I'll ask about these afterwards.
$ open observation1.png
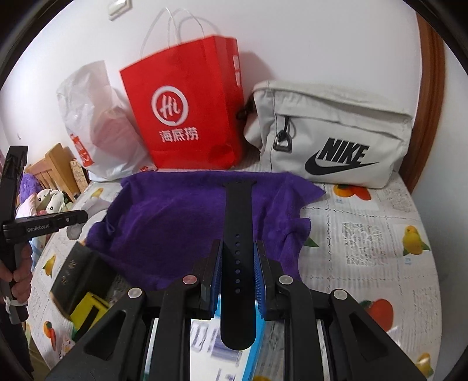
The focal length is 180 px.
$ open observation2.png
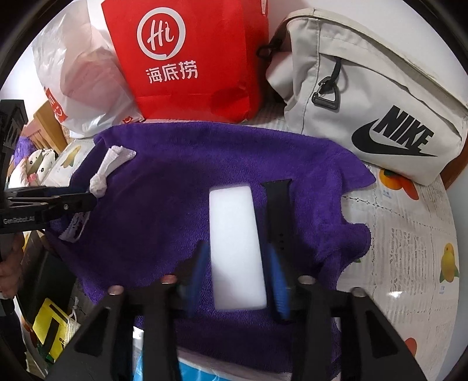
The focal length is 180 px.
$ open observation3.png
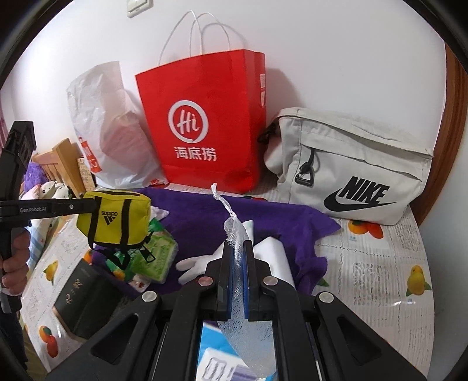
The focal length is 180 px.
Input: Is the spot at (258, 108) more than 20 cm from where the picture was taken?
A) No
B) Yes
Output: B) Yes
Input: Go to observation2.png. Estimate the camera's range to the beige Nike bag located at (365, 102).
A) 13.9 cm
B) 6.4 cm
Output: A) 13.9 cm
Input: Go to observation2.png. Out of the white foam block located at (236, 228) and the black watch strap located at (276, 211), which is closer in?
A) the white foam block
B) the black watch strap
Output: A) the white foam block
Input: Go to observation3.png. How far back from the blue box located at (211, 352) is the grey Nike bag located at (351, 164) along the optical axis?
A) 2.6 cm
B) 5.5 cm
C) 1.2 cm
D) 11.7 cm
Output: D) 11.7 cm
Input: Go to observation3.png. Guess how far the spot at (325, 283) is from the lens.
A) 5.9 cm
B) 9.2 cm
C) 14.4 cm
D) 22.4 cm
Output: D) 22.4 cm
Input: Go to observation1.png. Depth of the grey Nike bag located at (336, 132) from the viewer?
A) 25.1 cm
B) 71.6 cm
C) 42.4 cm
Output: A) 25.1 cm
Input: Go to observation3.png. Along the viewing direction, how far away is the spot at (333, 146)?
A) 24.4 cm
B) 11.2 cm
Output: A) 24.4 cm
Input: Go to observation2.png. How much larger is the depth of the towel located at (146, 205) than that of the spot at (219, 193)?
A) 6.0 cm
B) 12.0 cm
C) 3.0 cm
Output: A) 6.0 cm
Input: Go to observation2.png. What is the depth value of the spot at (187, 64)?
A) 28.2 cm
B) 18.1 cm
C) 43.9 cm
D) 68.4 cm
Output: B) 18.1 cm
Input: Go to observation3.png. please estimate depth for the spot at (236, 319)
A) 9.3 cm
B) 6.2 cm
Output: A) 9.3 cm
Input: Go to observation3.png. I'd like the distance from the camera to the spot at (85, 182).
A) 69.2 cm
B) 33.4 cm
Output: A) 69.2 cm
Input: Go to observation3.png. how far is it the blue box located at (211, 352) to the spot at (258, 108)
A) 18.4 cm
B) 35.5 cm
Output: B) 35.5 cm
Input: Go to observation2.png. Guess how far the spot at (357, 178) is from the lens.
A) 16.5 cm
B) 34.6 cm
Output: A) 16.5 cm
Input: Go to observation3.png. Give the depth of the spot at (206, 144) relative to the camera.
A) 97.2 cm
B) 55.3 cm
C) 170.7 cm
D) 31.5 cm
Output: D) 31.5 cm
